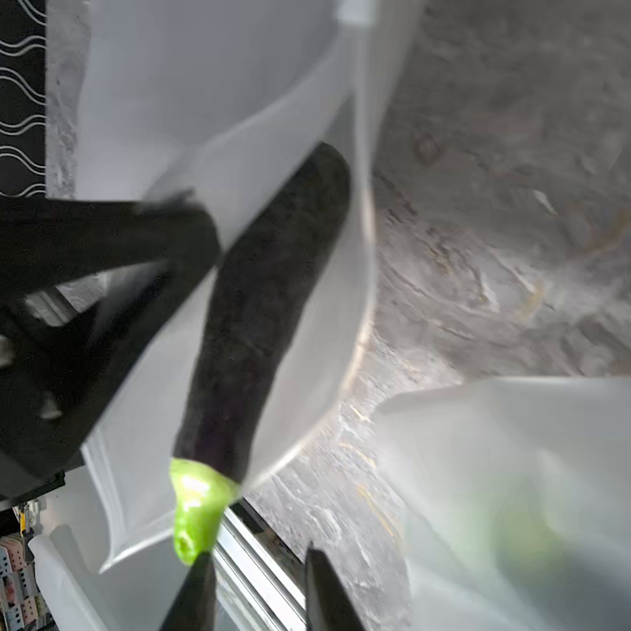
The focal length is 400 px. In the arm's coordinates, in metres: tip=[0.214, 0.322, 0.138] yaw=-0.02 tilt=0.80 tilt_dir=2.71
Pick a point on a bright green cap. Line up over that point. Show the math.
Bright green cap: pixel (204, 490)
Spot straight below the gripper: (453, 428)
Offset right in the image: about -0.028 m
Offset up in the image: about 0.008 m (measured parallel to the ground, though from here the point appears below the landing spot)
Image right, in the arm's axes = (cos(yaw), sin(yaw)) = (cos(-0.02), sin(-0.02)) = (1.000, -0.020)
Image up, in the arm's axes = (-sin(yaw), cos(yaw)) = (0.020, 1.000)
Move = offset right * image right + offset up * image up = -0.028 * (1.000, -0.020) + 0.008 * (0.020, 1.000) = (-0.028, 0.009) m
Target = tip + move = (0.214, 0.322) + (-0.028, 0.009) = (0.186, 0.331) m
Length of the move = sqrt((-0.028)^2 + 0.009^2) = 0.029 m
Lined up before the move (within 0.02 m)? 0.029 >= 0.02, so no
